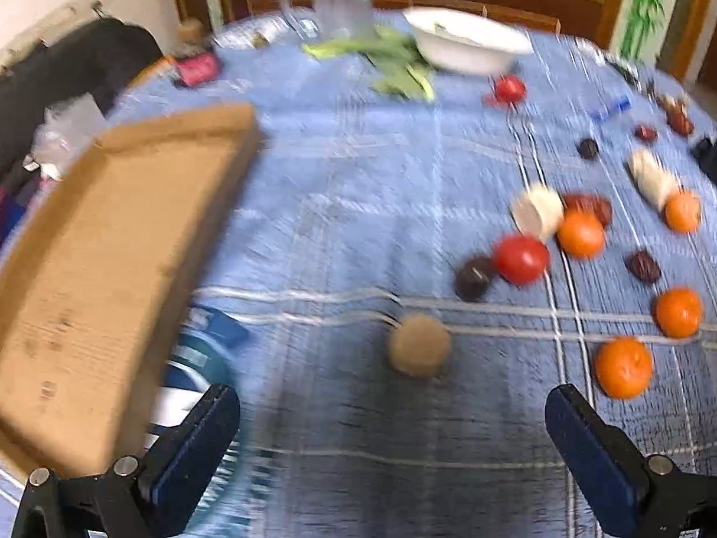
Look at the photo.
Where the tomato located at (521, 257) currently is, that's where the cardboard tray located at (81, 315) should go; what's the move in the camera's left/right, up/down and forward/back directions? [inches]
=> right: 11.3, up: 1.5 and forward: 0.3
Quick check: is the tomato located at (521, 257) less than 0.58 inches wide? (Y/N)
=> N
